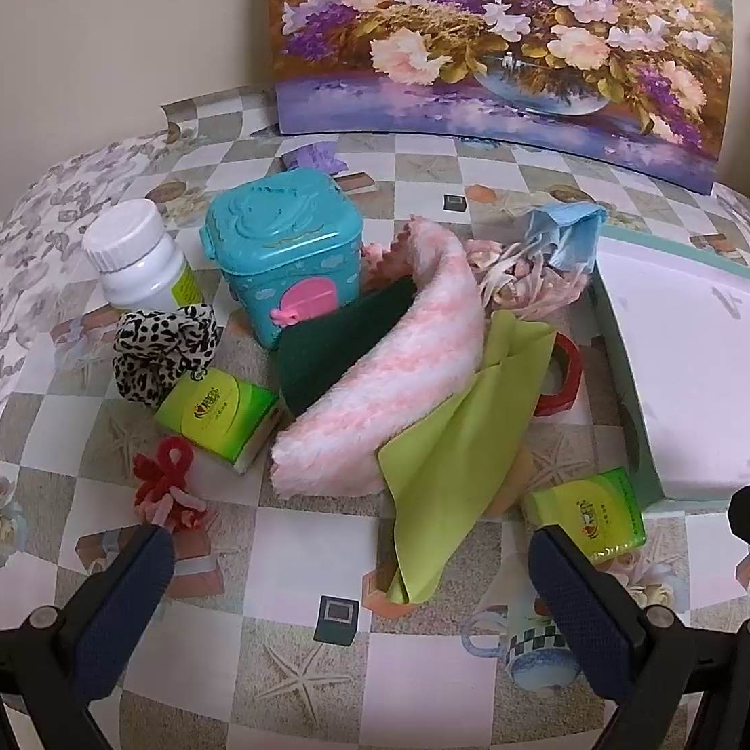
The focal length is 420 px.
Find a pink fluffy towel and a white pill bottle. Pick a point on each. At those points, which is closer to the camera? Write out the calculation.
Pink fluffy towel: at (326, 456), depth ≈ 17.1 cm
White pill bottle: at (142, 266), depth ≈ 20.9 cm
Comparison: 17.1 < 20.9
Answer: pink fluffy towel
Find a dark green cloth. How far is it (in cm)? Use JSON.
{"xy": [315, 351], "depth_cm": 23.4}
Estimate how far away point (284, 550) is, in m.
0.209
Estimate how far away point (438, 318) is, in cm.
17.3
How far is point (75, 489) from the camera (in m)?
0.230
